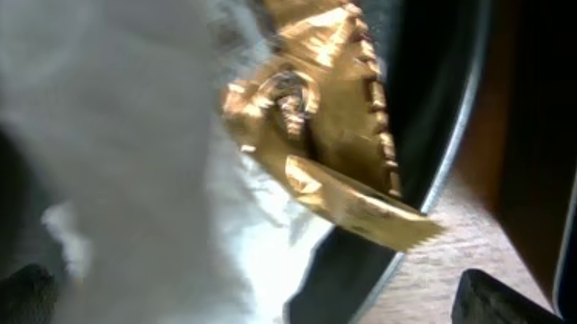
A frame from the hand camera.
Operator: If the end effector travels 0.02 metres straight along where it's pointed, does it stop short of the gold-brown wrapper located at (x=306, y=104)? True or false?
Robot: True
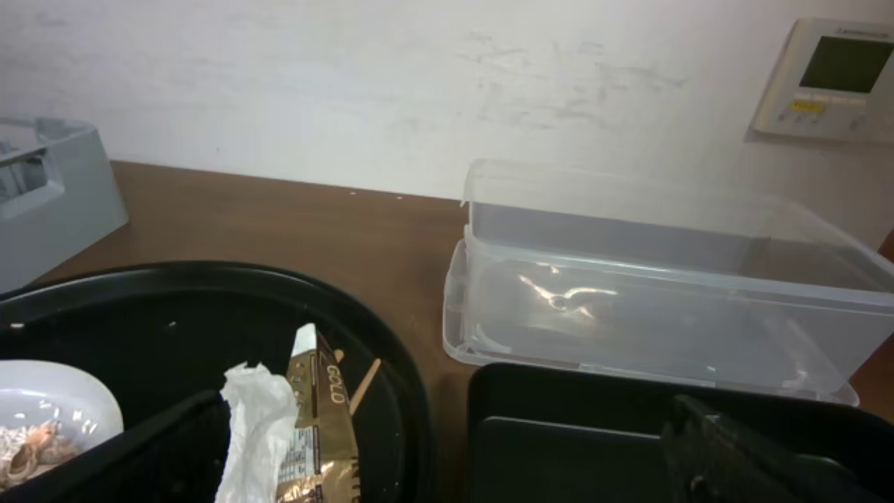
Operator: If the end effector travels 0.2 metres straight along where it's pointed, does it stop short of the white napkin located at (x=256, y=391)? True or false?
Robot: False
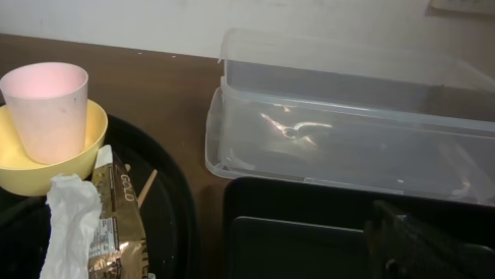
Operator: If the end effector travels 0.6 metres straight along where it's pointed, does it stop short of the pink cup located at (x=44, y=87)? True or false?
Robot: False
